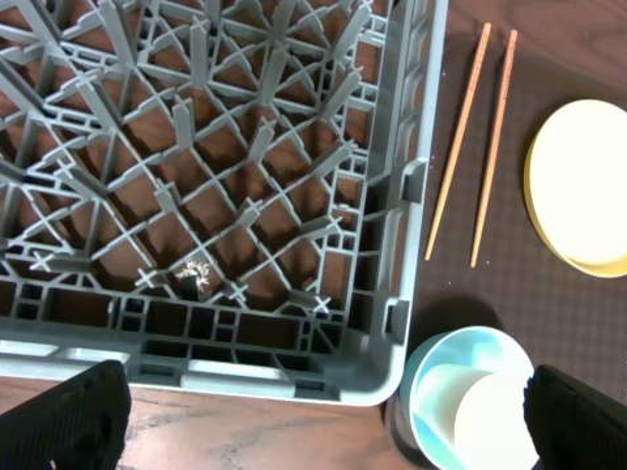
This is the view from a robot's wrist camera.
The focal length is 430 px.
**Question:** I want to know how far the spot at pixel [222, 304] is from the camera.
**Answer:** 33.2cm

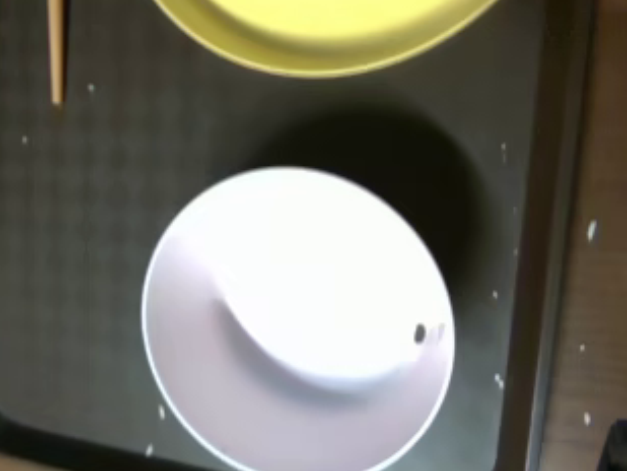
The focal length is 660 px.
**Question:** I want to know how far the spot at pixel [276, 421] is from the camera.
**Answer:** 27.5cm

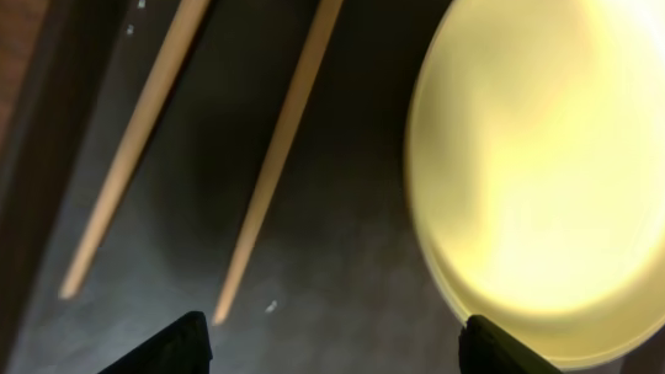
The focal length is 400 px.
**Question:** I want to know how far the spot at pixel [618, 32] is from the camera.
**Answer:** 18.8cm

